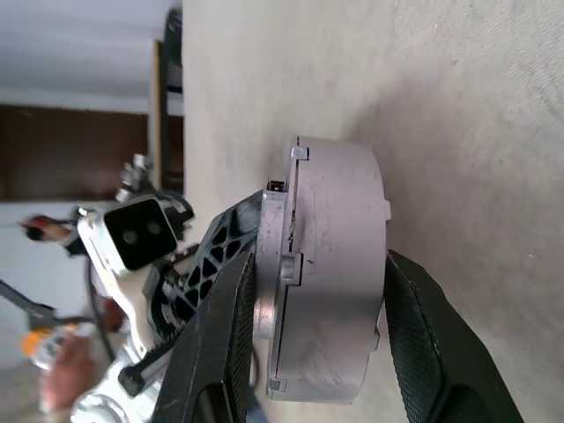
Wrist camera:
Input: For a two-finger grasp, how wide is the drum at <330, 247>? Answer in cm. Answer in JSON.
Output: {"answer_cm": 3.3}
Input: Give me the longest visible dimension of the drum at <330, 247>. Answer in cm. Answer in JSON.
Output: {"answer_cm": 7.5}
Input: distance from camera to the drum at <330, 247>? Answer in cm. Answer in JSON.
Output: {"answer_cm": 8.6}
